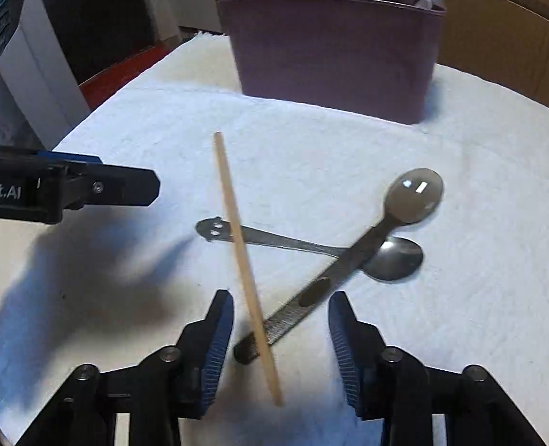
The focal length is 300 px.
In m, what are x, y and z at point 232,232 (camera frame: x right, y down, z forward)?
(-0.026, 0.006, 0.183)

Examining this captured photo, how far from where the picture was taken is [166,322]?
0.152 metres

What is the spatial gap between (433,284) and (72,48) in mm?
2483

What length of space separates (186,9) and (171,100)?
1.936 metres

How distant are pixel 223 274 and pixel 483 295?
0.506 feet

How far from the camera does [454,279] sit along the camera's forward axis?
146mm

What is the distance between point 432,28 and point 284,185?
6.31 inches

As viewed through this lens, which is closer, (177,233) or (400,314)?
(400,314)

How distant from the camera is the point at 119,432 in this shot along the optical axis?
0.112 meters

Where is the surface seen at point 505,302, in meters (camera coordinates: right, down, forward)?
(0.137, 0.048, 0.131)

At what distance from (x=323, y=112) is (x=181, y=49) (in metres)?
0.305

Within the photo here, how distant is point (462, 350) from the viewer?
0.401 ft

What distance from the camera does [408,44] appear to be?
0.170 m

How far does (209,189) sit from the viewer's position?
0.678 feet

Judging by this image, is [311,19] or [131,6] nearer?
[311,19]

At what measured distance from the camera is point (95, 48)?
1.640 m

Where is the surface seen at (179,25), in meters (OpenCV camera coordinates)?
(-0.738, -1.512, 1.810)

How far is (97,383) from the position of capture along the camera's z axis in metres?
0.062

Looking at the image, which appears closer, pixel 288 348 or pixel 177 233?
pixel 288 348

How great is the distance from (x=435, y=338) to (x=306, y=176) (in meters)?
0.134

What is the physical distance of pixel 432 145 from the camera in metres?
0.208

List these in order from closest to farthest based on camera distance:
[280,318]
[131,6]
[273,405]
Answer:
[273,405] → [280,318] → [131,6]

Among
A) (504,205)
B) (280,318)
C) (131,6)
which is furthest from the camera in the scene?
(131,6)
